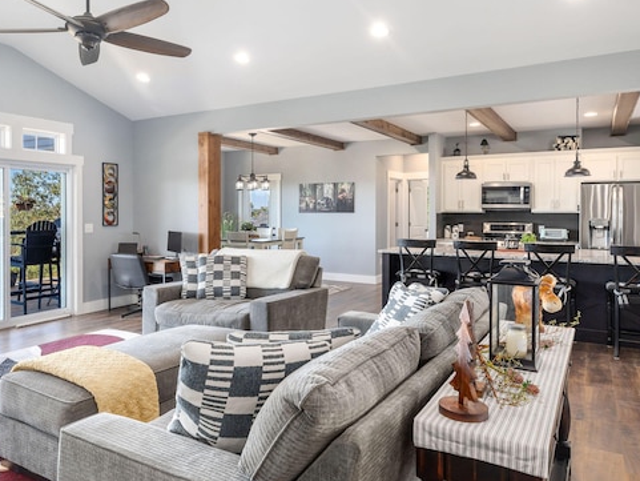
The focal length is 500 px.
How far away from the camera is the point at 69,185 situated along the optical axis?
239 inches

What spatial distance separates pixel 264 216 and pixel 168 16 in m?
6.24

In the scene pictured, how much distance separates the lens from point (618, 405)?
3.58 metres

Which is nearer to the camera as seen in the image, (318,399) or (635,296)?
(318,399)

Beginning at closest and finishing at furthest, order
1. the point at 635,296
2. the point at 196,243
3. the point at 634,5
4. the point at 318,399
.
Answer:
the point at 318,399, the point at 634,5, the point at 635,296, the point at 196,243

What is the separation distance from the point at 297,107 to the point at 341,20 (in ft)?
5.10

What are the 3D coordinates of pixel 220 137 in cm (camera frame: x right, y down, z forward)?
(-134, -137, 660)

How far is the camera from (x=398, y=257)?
6308 millimetres

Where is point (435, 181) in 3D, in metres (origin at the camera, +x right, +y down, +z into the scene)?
(1.91, -0.98, 8.56)

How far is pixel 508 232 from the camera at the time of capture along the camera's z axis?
27.9 ft

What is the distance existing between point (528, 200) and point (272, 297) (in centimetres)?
555

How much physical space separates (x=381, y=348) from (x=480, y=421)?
0.33 meters

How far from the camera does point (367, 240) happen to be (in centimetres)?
955

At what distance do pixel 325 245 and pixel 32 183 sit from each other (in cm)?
560

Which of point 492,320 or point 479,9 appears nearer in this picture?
point 492,320

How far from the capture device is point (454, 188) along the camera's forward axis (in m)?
8.78

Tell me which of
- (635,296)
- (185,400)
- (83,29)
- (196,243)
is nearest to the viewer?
(185,400)

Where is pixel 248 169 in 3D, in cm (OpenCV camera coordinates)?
(-153, -150, 1055)

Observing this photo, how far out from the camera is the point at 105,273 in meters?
6.57

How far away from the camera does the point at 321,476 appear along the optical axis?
1.21 m

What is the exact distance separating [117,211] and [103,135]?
1.04 meters

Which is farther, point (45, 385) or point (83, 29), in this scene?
point (83, 29)

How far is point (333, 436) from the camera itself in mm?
1213
